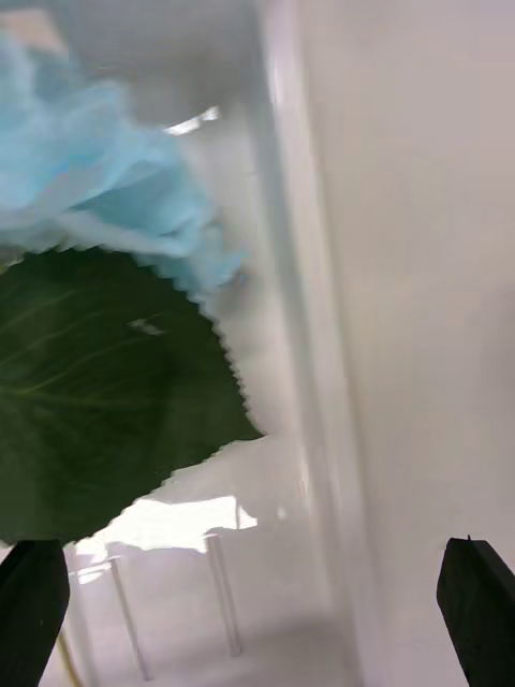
[request] Camera-to-spot at pixel <69, 661> range?
[reply] 21.1 centimeters
[request] Please tell me the depth of the spot at pixel <431, 132> as seen from the camera.
[reply] 19.4 centimeters
[request] How far is the spot at pixel <123, 624> from me, looking through this camera?
[reply] 21.0 centimeters
[request] Compute the depth of the spot at pixel <302, 70> in camera coordinates.
[reply] 18.3 centimeters
[request] How far away does the spot at pixel <421, 248> sit from the point where this was shot?
[reply] 20.3 centimeters
[request] Estimate the real-world distance between the spot at pixel <69, 661> and the spot at pixel <405, 243>.
[reply] 26.8 centimeters
